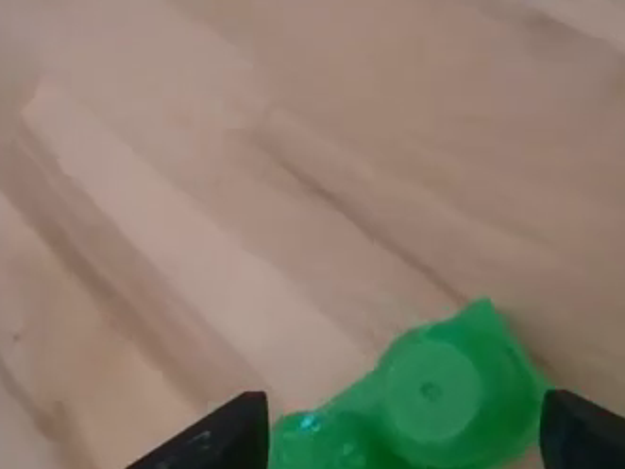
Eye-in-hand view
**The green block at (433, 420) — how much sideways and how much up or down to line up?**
right by 0.5 cm and up by 0.1 cm

